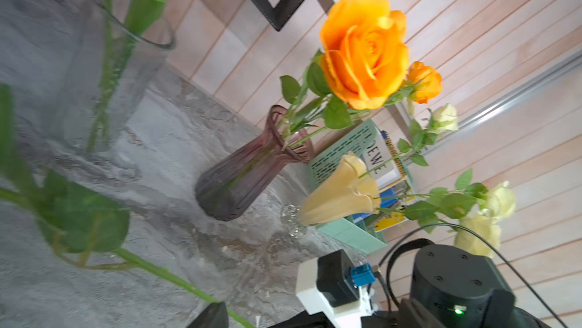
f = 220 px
- finger-to-marble gap: 0.29 m
